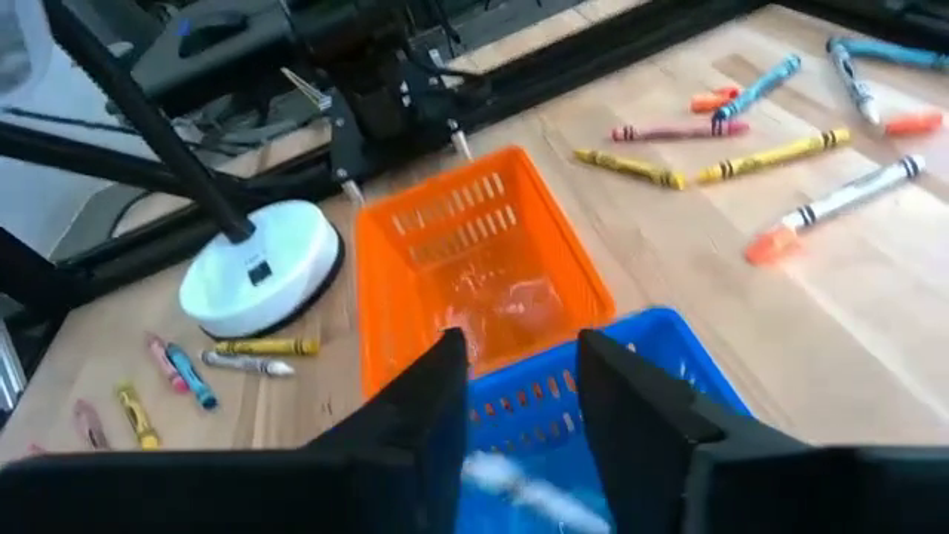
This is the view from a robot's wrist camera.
Nudging the yellow crayon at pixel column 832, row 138 sideways with fingers on its right side in the camera's view: away from the gripper or toward the gripper?
=> Toward the gripper
If this photo were rotated 180 degrees, would the yellow crayon end up right of centre?
=> No
